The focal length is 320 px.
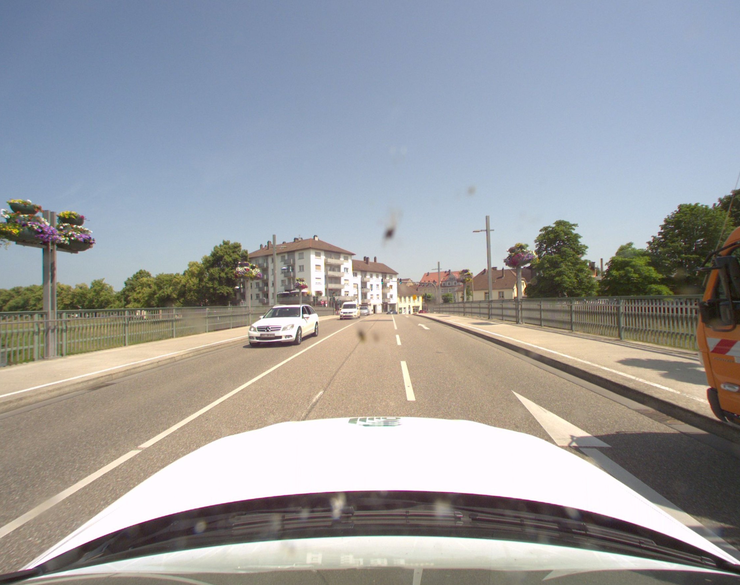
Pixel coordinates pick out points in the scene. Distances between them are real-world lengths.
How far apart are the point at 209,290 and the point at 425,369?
74.3 m

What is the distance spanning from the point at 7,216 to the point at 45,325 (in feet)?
9.25

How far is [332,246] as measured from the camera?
79289 millimetres

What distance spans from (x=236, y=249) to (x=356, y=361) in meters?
75.4

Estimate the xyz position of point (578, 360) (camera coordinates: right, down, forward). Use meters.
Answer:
(4.41, 1.43, 6.80)

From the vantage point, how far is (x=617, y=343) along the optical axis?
8.78m

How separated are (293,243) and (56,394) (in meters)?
76.6

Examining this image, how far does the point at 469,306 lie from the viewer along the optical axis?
27.9 meters

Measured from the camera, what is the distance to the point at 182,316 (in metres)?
14.3

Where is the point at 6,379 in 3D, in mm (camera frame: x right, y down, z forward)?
(-7403, 1751, 6530)

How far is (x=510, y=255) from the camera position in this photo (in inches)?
693

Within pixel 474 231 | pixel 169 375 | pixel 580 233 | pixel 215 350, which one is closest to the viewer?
pixel 169 375

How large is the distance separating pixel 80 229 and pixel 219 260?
70051mm

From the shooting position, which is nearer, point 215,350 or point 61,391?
point 61,391

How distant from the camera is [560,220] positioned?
4379 centimetres

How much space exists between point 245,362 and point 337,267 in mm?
69010

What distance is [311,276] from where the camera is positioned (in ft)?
230

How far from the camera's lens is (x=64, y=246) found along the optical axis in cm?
909

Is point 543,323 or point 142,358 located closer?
point 142,358

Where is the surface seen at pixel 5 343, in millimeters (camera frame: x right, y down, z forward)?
(-8674, 1195, 7651)

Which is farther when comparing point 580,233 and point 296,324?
point 580,233

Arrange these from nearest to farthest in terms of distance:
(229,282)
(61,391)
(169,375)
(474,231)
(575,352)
(61,391), (169,375), (575,352), (474,231), (229,282)

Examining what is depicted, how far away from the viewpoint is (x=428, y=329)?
53.2ft
